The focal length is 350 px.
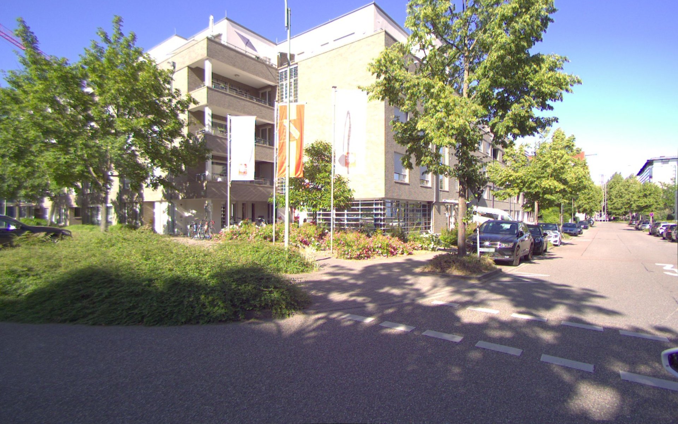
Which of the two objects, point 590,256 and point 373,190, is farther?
point 373,190

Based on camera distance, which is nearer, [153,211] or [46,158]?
[46,158]

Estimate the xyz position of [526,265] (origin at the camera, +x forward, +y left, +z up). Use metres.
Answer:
(12.15, -6.47, -1.69)

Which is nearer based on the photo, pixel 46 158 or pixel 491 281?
pixel 491 281

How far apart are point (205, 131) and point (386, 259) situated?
16.0m

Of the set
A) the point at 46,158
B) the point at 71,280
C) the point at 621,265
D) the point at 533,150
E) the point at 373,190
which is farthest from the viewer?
the point at 533,150

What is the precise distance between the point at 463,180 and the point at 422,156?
1588 millimetres

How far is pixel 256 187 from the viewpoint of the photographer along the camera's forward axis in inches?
987

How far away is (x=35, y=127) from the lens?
49.1 feet

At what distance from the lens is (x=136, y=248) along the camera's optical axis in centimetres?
662

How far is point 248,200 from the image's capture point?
27.5m

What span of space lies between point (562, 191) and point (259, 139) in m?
20.9

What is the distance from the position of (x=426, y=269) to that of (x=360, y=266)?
188cm

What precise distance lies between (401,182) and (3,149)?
20406mm

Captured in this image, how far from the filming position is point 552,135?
21.1 m

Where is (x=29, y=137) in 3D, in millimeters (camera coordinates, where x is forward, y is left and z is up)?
(18224, 16382, 3897)

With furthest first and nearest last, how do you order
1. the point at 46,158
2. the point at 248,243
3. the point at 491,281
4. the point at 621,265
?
the point at 46,158 > the point at 621,265 > the point at 248,243 > the point at 491,281

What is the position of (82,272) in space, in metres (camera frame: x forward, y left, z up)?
(5.86, 4.38, -0.94)

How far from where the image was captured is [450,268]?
32.2 ft

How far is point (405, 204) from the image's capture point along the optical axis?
80.9 ft

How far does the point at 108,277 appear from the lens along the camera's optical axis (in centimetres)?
583

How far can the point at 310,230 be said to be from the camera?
15155 mm

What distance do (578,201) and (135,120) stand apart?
8093cm
